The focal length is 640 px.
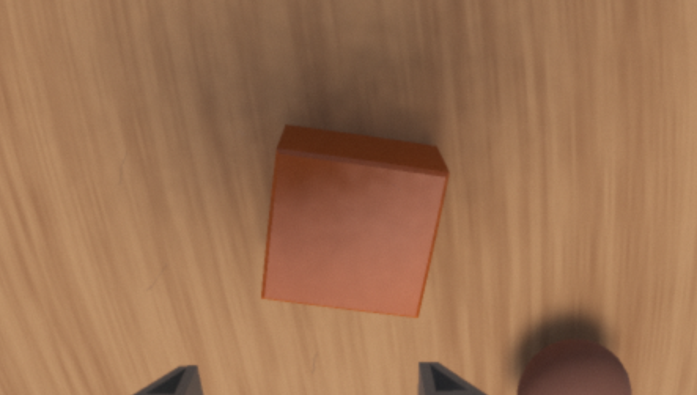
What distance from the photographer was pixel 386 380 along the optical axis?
22.0 centimetres

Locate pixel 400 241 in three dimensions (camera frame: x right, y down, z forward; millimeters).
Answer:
(14, 12, 171)

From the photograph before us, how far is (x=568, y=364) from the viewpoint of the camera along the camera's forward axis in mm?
189

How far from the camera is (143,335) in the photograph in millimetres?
214

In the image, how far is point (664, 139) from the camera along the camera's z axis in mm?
189

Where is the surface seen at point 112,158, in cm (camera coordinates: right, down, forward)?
(-7.4, -1.3, 19.2)

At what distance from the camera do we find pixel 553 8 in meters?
0.176

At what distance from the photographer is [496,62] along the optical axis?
18.2 cm

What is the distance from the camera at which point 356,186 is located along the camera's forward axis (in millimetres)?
166

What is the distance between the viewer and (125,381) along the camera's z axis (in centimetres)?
22.1

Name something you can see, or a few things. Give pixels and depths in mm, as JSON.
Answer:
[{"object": "ball", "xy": [576, 394], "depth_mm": 182}, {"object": "block", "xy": [353, 221], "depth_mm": 169}]
